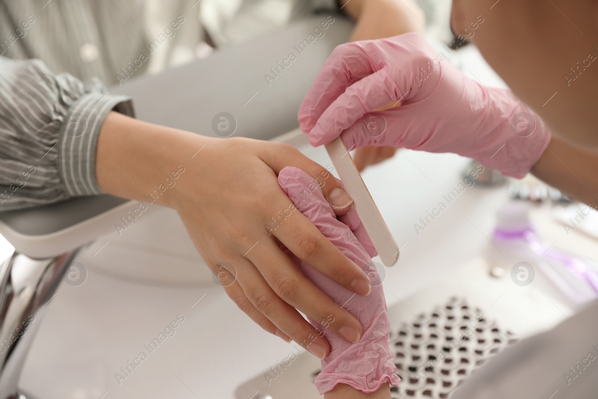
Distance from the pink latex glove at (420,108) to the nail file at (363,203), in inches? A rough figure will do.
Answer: 4 in
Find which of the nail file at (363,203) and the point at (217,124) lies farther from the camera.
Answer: the point at (217,124)
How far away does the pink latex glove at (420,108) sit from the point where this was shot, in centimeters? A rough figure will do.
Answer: 40 cm
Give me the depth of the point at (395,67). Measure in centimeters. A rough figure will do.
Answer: 37 cm
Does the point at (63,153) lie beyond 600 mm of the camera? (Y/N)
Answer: N
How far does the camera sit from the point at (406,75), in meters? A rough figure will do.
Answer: 0.37 m
